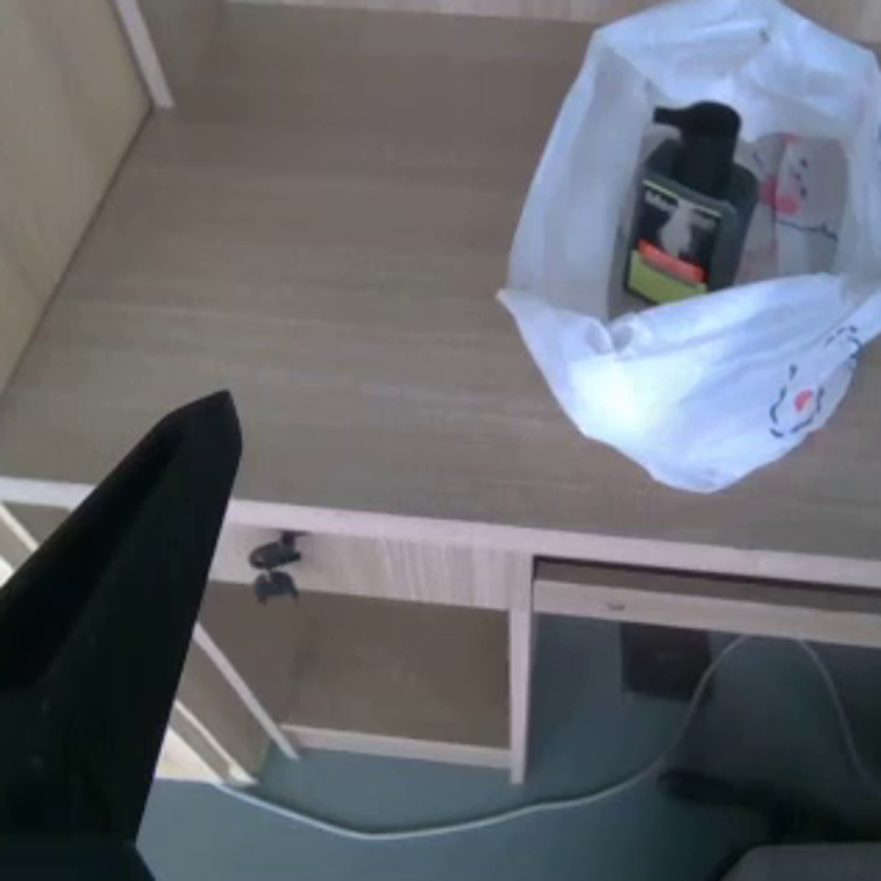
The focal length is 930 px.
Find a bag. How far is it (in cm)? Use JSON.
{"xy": [696, 382], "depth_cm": 43.8}
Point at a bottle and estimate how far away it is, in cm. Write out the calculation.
Pixel: (701, 190)
Opposite edges: (640, 193), (752, 216)
Size in pixels = sqrt((752 - 640)^2 + (216 - 193)^2) = 114 px
Physical size ≈ 6.2 cm
Depth = focal length * physical size / size in pixels = 930 * 6.2 / 114 = 50.6 cm
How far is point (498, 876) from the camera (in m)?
1.034
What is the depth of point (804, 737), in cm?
111.5
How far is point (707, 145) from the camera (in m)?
0.476
